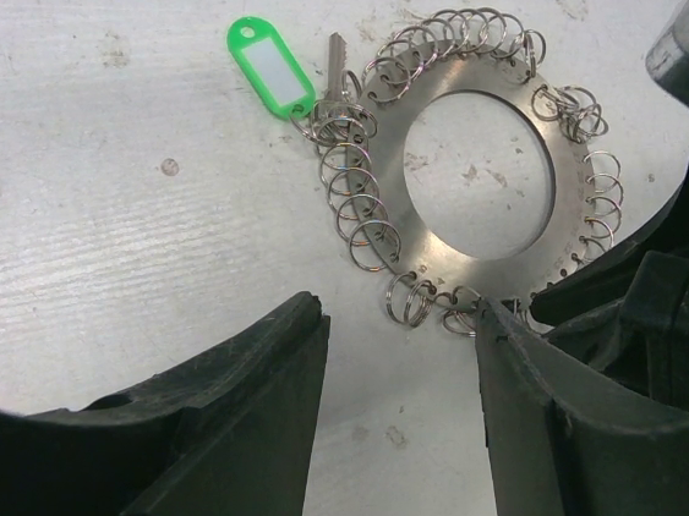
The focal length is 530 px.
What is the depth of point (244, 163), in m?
0.218
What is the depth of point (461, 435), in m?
0.240
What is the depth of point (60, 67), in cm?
19.5
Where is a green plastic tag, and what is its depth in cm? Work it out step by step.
Pixel: (257, 48)
Edge pixels: (238, 19), (302, 115)
Apparent size = √((302 − 238)² + (115 − 19)²) = 115 px
Real size ≈ 4.8 cm
Depth = focal length × real size / apparent size = 530 × 4.8 / 115 = 22.1 cm
